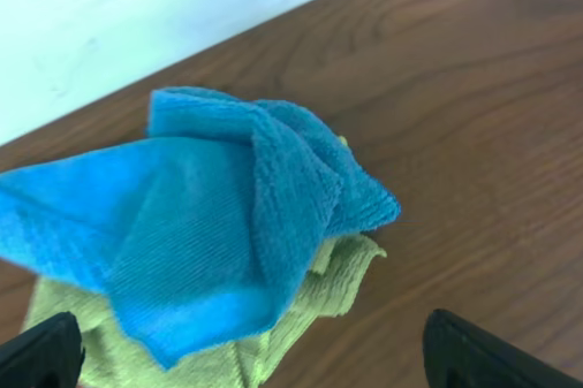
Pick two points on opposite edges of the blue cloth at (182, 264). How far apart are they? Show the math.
Physical size: about 11.9 cm
Opposite edges: (126, 144), (219, 343)
Size in the image = sqrt((219 - 126)^2 + (343 - 144)^2) = 220 px
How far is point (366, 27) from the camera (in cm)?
27.7
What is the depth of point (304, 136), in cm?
21.1
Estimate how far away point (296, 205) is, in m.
0.177
